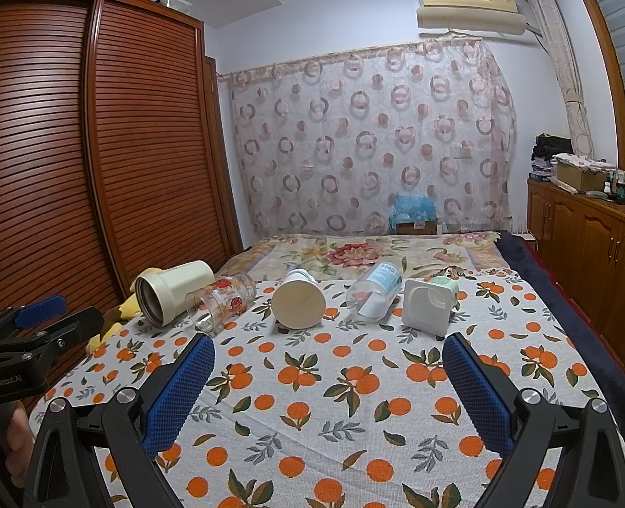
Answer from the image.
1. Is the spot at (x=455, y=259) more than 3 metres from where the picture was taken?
no
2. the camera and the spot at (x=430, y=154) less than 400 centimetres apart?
yes
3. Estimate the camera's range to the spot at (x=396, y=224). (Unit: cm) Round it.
About 201 centimetres.
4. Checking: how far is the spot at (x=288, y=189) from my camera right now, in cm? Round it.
Close to 235 centimetres.
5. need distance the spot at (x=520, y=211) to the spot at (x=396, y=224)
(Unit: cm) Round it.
~109 centimetres
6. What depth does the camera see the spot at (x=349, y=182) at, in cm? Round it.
The camera is 219 centimetres from the spot at (x=349, y=182).
